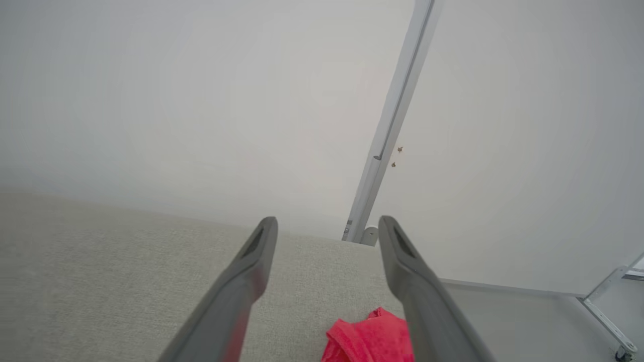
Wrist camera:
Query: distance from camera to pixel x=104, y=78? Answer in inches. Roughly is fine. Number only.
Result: 16
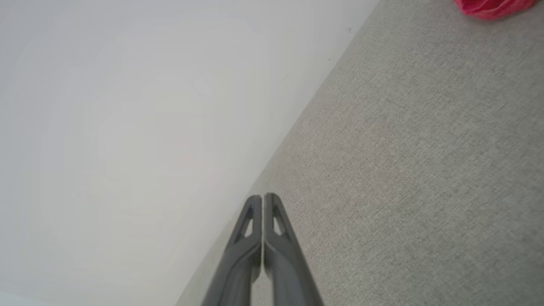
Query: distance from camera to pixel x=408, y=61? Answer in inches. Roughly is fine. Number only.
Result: 10
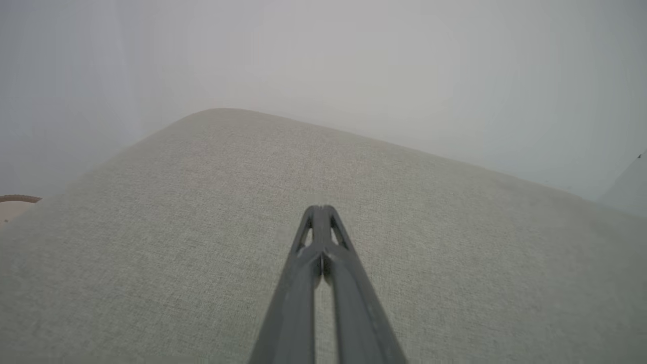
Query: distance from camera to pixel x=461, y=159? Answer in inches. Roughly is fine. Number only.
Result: 19
